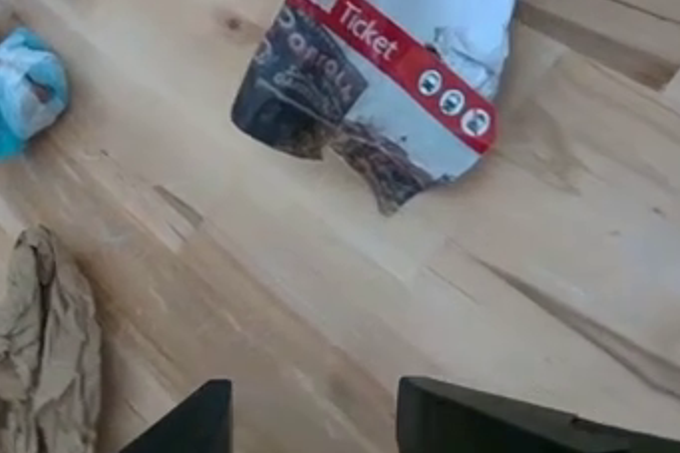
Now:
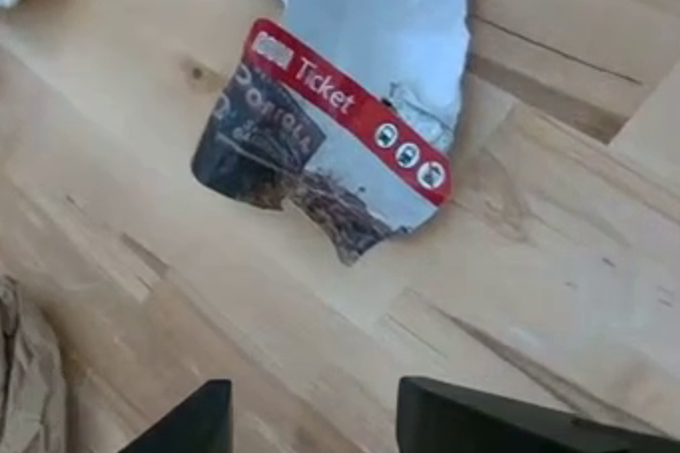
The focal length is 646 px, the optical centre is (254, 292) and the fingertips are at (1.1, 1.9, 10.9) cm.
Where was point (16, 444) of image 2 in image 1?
[52, 391]
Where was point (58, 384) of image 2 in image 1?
[93, 333]
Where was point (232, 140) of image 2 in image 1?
[273, 86]
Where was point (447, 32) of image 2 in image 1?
out of view
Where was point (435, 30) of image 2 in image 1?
out of view
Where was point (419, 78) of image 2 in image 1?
[465, 24]
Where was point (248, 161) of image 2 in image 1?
[289, 108]
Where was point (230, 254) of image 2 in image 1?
[267, 205]
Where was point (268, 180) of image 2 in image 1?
[308, 129]
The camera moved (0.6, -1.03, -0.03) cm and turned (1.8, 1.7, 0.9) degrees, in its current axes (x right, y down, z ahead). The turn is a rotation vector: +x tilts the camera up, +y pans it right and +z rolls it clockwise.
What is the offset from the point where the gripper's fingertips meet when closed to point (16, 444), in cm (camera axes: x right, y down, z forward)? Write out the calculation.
In image 1: (52, 391)
Lens distortion: small
Corrected for the turn = (52, 391) rotated by (-1.8, -1.7, -0.9) degrees = (31, 416)
Shift in y = 416 - 444 = -28 px
Pixels from centre = 416 - 292 = 124 px
Depth = (focal length × move down - pixels from centre × move ahead) / shift = (646 × (-1.03) - 124 × (-0.03)) / (-28) = (-665.38 - (-3.72)) / (-28) = -661.66 / (-28) = 23.6 cm
Right of the camera = (x - centre x) × depth / focal length = (16 - 254) × 23.6 / 646 = -8.7 cm
Down from the camera = (y - centre y) × depth / focal length = (444 - 292) × 23.6 / 646 = 5.6 cm
From the fingertips = (right, down, depth) - fingertips = (-8.7, 5.6, 23.6) - (1.1, 1.9, 10.9) = (-9.8, 3.7, 12.7) cm
Would the fingertips close on that exact spot? no
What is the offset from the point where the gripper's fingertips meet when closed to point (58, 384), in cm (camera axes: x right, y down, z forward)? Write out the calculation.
In image 1: (93, 333)
Lens distortion: small
Corrected for the turn = (93, 333) rotated by (-1.8, -1.7, -0.9) degrees = (73, 357)
Shift in y = 357 - 384 = -27 px
Pixels from centre = 357 - 292 = 65 px
Depth = (focal length × move down - pixels from centre × move ahead) / shift = (646 × (-1.03) - 65 × (-0.03)) / (-27) = (-665.38 - (-1.95)) / (-27) = -663.43 / (-27) = 24.6 cm
Right of the camera = (x - centre x) × depth / focal length = (58 - 254) × 24.6 / 646 = -7.5 cm
Down from the camera = (y - centre y) × depth / focal length = (384 - 292) × 24.6 / 646 = 3.5 cm
From the fingertips = (right, down, depth) - fingertips = (-7.5, 3.5, 24.6) - (1.1, 1.9, 10.9) = (-8.6, 1.6, 13.7) cm
Would the fingertips close on that exact spot? no
